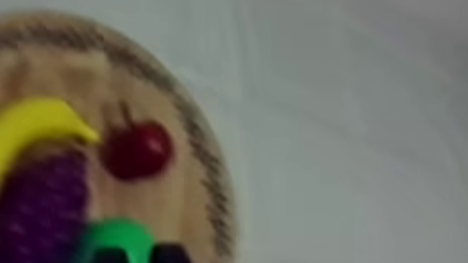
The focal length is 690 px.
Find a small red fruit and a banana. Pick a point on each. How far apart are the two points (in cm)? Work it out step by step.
Small red fruit: pixel (138, 149), depth ~ 57.0 cm
Banana: pixel (38, 118), depth ~ 52.4 cm
Offset in the image plane ~ 8.0 cm
Depth offset = 57.0 - 52.4 = 4.6 cm
Total distance = sqrt(offset in the image plane**2 + depth offset**2) = sqrt(8.0**2 + 4.6**2) = 9.2 cm
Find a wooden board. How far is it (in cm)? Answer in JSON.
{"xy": [34, 52], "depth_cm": 57.7}
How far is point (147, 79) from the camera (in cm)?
64.4
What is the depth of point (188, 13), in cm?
73.5
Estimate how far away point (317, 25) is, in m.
0.89
